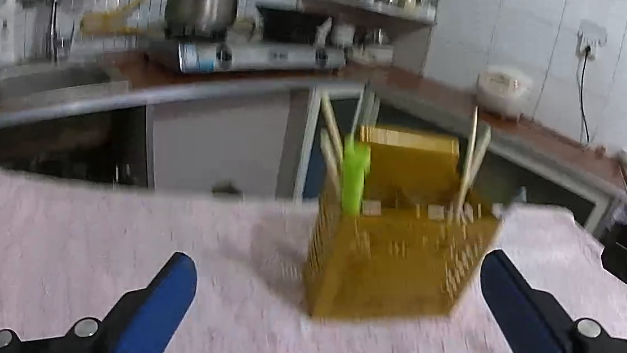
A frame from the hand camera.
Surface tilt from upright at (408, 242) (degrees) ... 0 deg
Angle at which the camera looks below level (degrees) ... 28 deg
